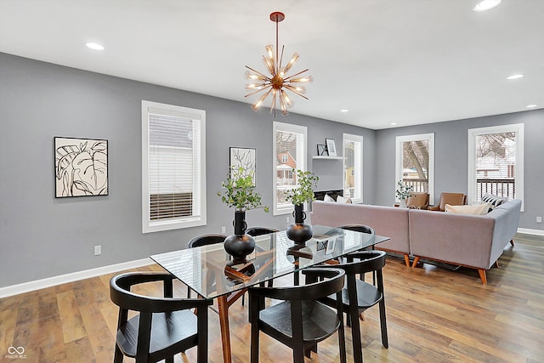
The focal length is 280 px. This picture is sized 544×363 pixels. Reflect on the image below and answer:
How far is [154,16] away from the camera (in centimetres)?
228

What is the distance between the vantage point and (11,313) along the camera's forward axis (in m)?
2.60

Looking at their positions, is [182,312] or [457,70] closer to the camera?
[182,312]

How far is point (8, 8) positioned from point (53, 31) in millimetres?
363

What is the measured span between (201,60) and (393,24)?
201cm

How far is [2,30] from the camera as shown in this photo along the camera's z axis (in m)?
2.49

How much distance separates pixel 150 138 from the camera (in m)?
3.97

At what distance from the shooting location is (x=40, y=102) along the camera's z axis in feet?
10.3

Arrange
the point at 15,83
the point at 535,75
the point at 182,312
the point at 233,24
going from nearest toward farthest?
the point at 182,312 < the point at 233,24 < the point at 15,83 < the point at 535,75

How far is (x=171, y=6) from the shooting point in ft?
7.04

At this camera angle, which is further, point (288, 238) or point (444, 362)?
point (288, 238)

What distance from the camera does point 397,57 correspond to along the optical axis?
10.2 feet

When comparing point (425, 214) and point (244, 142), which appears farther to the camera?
point (244, 142)

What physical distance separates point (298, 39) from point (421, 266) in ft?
10.8

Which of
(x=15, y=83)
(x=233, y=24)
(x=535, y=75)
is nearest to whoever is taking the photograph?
(x=233, y=24)

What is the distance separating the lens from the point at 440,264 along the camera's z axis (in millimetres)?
3850

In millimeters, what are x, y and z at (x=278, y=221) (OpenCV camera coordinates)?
(127, 799, 5598)

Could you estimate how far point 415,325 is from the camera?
236cm

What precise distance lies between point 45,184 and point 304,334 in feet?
10.8

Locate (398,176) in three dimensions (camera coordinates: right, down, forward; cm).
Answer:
(351, -14, 778)

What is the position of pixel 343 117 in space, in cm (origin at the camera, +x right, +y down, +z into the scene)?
(166, -147, 646)

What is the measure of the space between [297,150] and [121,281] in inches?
193

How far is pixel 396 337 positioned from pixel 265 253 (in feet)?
3.98
